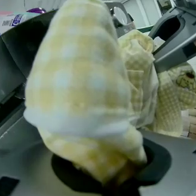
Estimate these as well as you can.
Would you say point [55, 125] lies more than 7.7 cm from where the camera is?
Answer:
No.
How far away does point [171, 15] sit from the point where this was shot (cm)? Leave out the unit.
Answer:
7.3
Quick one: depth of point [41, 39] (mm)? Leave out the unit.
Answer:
120
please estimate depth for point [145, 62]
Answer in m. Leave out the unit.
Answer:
0.099
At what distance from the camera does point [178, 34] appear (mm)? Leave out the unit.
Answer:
64
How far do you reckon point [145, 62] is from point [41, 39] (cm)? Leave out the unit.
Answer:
16.8
